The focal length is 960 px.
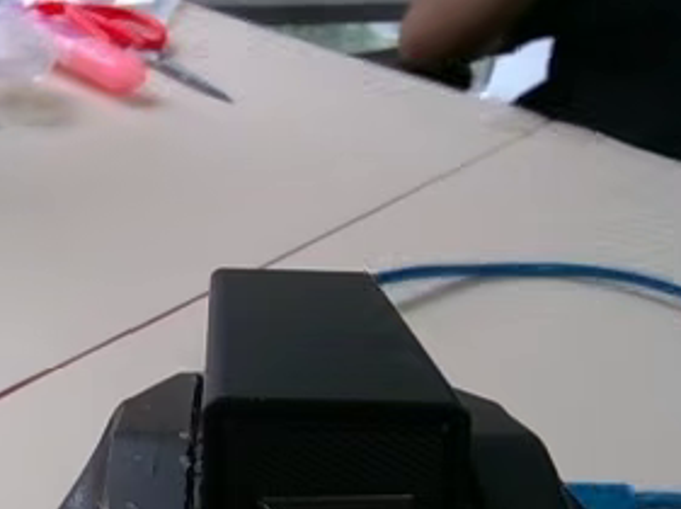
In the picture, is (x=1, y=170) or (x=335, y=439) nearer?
(x=335, y=439)

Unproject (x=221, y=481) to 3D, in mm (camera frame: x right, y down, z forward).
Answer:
(-9, 17, 69)

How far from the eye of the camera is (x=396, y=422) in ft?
0.230

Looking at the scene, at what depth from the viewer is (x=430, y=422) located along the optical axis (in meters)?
0.070

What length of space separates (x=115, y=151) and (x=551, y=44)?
54.8cm

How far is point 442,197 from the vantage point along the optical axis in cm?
47.2

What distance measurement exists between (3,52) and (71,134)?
5.8 centimetres

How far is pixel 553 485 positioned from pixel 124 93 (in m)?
0.473

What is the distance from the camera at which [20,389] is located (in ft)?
0.831

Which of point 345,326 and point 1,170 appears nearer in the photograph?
point 345,326

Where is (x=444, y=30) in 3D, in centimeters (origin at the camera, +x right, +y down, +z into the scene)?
(8.6, -19.2, 86.2)

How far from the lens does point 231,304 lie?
0.091 m

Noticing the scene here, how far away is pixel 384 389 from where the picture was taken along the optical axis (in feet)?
0.239

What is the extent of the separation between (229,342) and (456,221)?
0.372 meters

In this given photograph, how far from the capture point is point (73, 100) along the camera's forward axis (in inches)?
19.34

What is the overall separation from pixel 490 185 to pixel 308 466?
0.446 m

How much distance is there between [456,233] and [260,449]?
1.202ft

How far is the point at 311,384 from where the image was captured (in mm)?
73

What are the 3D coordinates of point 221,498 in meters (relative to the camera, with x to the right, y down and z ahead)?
(-0.009, 0.018, 0.069)

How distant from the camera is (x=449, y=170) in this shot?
1.691ft
